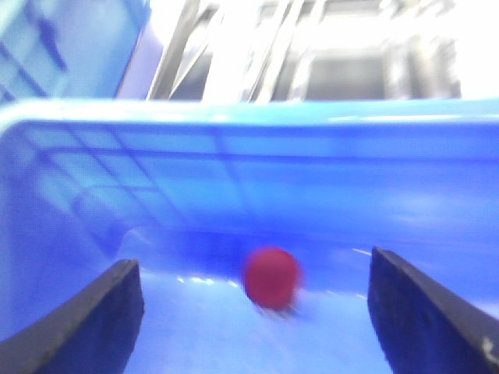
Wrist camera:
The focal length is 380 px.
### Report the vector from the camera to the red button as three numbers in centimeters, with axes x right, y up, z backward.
(1.8, -6.3, -25.9)

